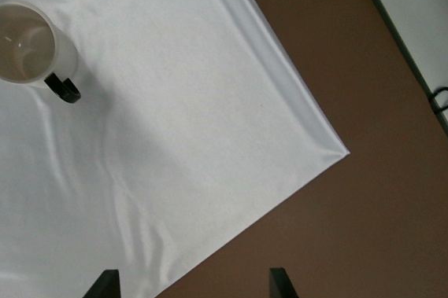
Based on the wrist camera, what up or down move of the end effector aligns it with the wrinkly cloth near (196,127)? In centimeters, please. Target offset 8.3 cm up.
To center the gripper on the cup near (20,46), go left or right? Left.
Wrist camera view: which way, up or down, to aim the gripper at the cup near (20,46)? Camera frame says up.
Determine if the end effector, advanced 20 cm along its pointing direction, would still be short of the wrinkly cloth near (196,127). yes
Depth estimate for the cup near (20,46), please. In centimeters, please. Looks like 42.7 cm.
